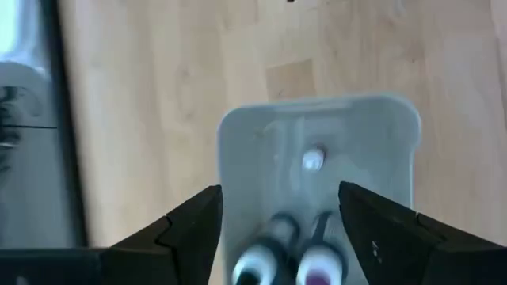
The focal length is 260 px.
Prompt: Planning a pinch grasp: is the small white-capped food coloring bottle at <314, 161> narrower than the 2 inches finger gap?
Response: Yes.

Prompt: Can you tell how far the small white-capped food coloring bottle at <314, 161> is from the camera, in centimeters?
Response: 24.0 centimeters.

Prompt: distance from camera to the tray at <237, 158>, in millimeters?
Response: 226 millimeters.

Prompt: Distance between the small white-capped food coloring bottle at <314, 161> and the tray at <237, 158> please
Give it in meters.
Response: 0.072 meters.

